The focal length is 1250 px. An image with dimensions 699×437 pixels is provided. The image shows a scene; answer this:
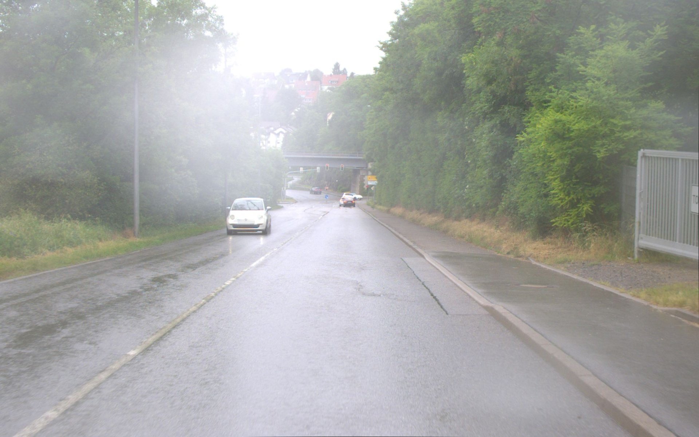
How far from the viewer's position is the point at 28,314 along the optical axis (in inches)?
599

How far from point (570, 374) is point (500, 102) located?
30.5 metres

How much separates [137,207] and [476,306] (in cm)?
2979

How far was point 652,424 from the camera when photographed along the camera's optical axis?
776 centimetres

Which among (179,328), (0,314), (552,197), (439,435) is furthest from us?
(552,197)

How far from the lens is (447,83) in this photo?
50.1 metres

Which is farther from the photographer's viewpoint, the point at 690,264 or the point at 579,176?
the point at 579,176

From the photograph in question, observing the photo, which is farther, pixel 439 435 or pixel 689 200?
pixel 689 200

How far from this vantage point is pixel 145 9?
4834 centimetres

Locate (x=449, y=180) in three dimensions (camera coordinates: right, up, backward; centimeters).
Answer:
(532, 176, -6516)

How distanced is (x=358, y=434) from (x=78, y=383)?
302 cm

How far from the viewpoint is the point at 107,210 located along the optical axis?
41.7 meters

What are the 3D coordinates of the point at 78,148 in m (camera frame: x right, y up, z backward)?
(-8.27, 2.00, -38.48)

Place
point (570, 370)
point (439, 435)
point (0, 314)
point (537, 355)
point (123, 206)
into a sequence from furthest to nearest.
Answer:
point (123, 206) → point (0, 314) → point (537, 355) → point (570, 370) → point (439, 435)

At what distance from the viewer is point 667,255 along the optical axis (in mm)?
25985

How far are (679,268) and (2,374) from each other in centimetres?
1610

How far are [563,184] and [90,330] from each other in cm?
1726

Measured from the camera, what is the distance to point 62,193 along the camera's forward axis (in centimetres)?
3831

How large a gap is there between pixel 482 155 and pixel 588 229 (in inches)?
697

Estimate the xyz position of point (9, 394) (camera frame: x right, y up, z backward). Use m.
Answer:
(-2.52, -1.33, -9.29)

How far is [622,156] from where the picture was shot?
29.3 m

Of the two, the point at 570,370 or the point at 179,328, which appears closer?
the point at 570,370

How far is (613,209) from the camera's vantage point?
28670 millimetres
